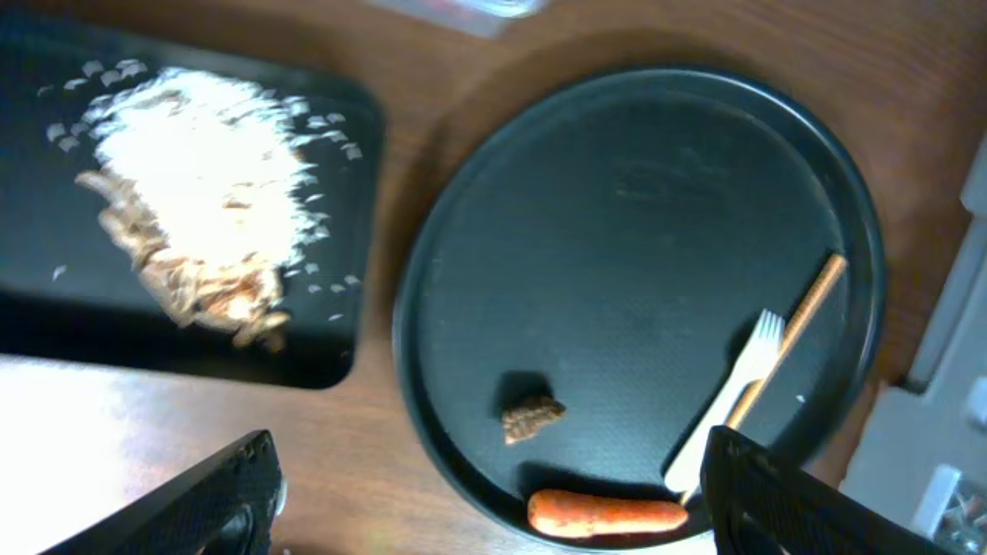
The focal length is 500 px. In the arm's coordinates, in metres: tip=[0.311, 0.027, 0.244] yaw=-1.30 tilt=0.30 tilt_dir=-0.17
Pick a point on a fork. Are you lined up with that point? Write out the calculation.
Fork: at (756, 363)
Spot straight below the gripper: (445, 258)
Offset right in the picture ≈ 0.239 m
Offset up in the picture ≈ -0.084 m
Picture right, in the arm's axes = (cos(yaw), sin(yaw)) = (cos(-1.30), sin(-1.30)) = (0.267, -0.964)
Picture up, in the arm's axes = (-sin(yaw), cos(yaw)) = (0.964, 0.267)
Move = offset right × picture right + offset up × picture up = 0.239 × (0.267, -0.964) + (-0.084) × (0.964, 0.267) = (-0.017, -0.253) m
Goal = tip + move = (0.311, 0.027) + (-0.017, -0.253) = (0.294, -0.226) m
Distance to move = √((-0.017)² + (-0.253)²) = 0.254 m
Lined up (within 0.02 m)? 0.254 ≥ 0.02, so no
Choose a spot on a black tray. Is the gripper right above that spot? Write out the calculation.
Black tray: at (87, 316)
Spot straight below the gripper: (445, 258)
Offset right in the picture ≈ -0.230 m
Offset up in the picture ≈ -0.035 m
Picture right, in the arm's axes = (cos(yaw), sin(yaw)) = (cos(-1.30), sin(-1.30)) = (0.267, -0.964)
Picture up, in the arm's axes = (-sin(yaw), cos(yaw)) = (0.964, 0.267)
Move = offset right × picture right + offset up × picture up = -0.230 × (0.267, -0.964) + (-0.035) × (0.964, 0.267) = (-0.095, 0.212) m
Goal = tip + move = (0.311, 0.027) + (-0.095, 0.212) = (0.216, 0.239) m
Distance to move = √((-0.095)² + 0.212²) = 0.232 m
Lined up (within 0.02 m)? 0.232 ≥ 0.02, so no
